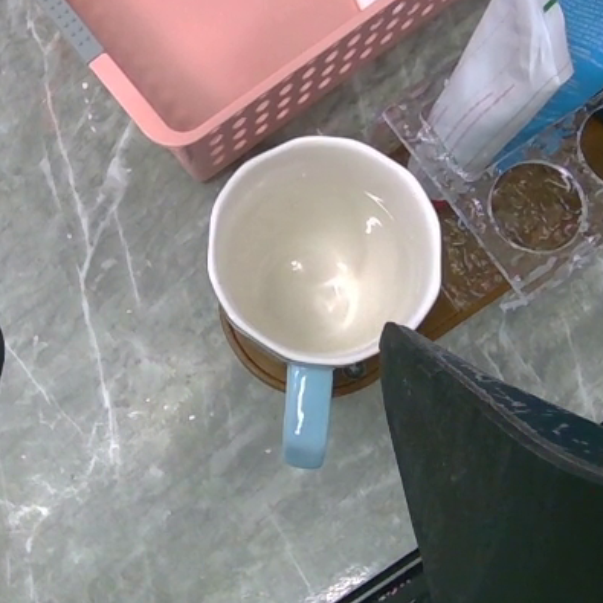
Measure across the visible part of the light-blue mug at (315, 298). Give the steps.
True size ≈ 7.5 cm
Edges: (240, 330), (441, 247)
Size in the image = √((441 − 240)² + (330 − 247)²) = 217 px
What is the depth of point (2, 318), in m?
0.379
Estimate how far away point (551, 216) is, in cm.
26.1
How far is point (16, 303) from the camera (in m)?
0.381
